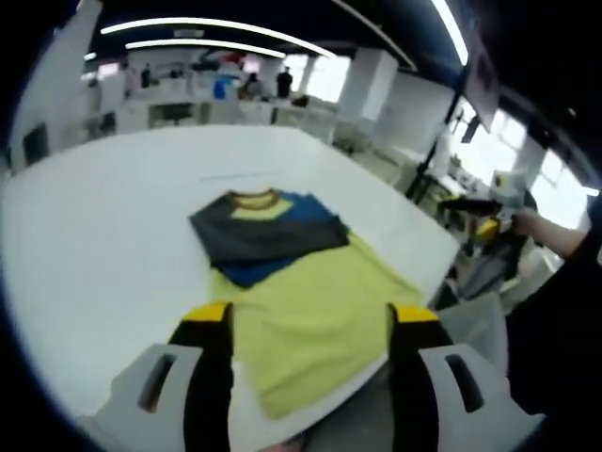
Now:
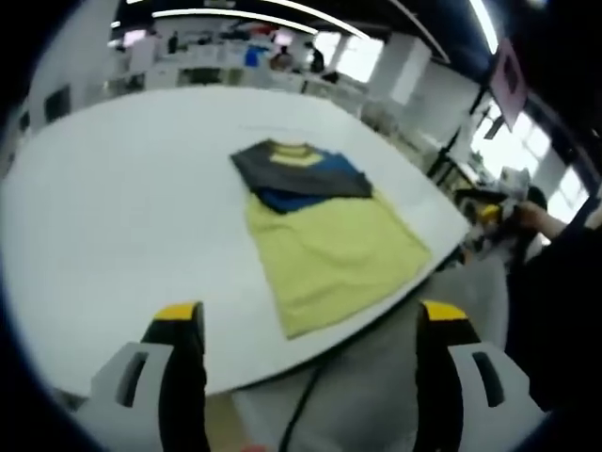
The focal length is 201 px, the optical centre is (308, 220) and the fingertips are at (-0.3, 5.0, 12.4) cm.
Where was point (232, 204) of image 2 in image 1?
[194, 279]
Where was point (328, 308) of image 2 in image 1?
[310, 387]
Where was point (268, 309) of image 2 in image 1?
[247, 397]
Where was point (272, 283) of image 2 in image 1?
[246, 374]
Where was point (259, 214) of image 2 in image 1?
[222, 290]
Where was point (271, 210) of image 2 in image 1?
[234, 285]
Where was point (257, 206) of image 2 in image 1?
[219, 282]
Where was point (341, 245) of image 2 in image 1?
[318, 313]
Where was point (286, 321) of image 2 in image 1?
[267, 406]
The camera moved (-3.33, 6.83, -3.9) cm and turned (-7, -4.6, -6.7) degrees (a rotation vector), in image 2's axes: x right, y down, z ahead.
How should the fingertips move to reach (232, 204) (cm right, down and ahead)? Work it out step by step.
Same point in image 1: (194, 279)
Lens distortion: too large to triangulate
Depth by eye ≈ 32.2 cm
Right of the camera ≈ -12.9 cm
Down from the camera ≈ -2.6 cm
Offset = (right, down, depth) - fingertips = (-12.9, -2.6, 32.2) - (-0.3, 5.0, 12.4) = (-12.6, -7.6, 19.8) cm
Would the fingertips close on that exact spot? no
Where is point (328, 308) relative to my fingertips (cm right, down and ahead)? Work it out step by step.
Same point in image 1: (310, 387)
Lens distortion: too large to triangulate
Depth by eye ≈ 25.1 cm
Right of the camera ≈ 2.7 cm
Down from the camera ≈ 11.8 cm
Offset = (right, down, depth) - fingertips = (2.7, 11.8, 25.1) - (-0.3, 5.0, 12.4) = (3.0, 6.8, 12.7) cm
Would the fingertips close on that exact spot? no
